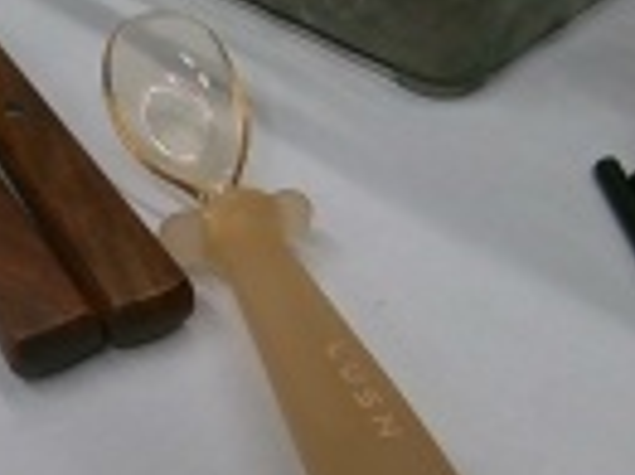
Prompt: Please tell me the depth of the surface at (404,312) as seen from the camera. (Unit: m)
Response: 0.187 m

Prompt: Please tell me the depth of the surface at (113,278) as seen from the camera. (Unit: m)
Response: 0.172 m

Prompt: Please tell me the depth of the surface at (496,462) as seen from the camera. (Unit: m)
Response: 0.166 m

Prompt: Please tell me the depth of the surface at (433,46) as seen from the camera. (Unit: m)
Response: 0.227 m

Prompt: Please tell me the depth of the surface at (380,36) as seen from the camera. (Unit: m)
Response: 0.233 m

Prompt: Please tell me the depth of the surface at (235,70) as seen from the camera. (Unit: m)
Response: 0.217 m

